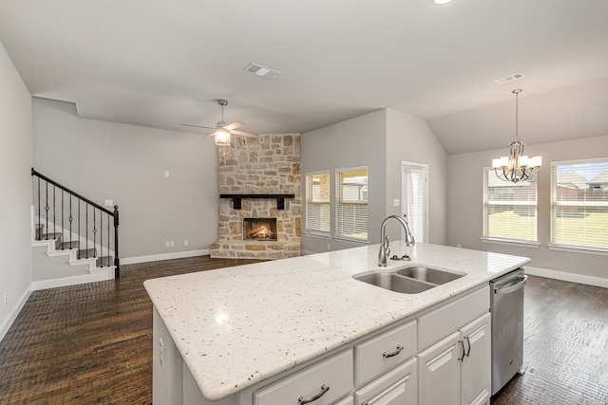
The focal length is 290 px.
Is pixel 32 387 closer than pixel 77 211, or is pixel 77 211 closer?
pixel 32 387

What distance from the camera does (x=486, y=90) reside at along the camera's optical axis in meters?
4.17

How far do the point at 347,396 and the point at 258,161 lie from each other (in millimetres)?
6147

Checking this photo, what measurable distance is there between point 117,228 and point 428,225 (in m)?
5.98

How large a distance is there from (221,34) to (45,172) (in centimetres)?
471

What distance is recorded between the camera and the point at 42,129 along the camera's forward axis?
203 inches

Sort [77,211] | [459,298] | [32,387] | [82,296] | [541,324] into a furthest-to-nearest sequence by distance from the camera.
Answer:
[77,211] → [82,296] → [541,324] → [32,387] → [459,298]

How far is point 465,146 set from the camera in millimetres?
5984

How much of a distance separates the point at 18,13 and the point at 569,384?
17.7 feet

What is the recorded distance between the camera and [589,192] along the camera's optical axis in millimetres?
4730

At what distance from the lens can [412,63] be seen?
3.32 m

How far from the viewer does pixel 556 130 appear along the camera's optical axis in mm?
4816

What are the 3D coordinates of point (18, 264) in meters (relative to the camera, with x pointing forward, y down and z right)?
(3.62, 0.78, -3.58)

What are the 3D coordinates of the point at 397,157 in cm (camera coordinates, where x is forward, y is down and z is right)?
(516, -80, 167)

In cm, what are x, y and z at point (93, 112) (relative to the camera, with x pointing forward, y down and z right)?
(515, -161, -375)

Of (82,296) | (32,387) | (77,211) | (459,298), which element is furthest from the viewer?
(77,211)

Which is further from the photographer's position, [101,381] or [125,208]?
[125,208]

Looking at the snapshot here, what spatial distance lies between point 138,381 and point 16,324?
2131 mm

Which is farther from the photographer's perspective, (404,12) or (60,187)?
(60,187)

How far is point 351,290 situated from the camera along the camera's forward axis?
62.4 inches

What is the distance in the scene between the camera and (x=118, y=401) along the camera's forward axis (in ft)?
6.65

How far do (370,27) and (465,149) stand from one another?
175 inches

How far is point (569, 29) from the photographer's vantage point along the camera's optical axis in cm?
265
